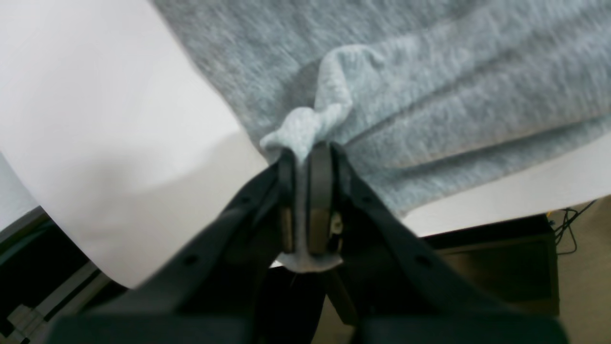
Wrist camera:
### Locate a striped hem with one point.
I'd need a view that shows the striped hem, and this one doesn't.

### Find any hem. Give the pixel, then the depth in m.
(305,129), 0.11 m

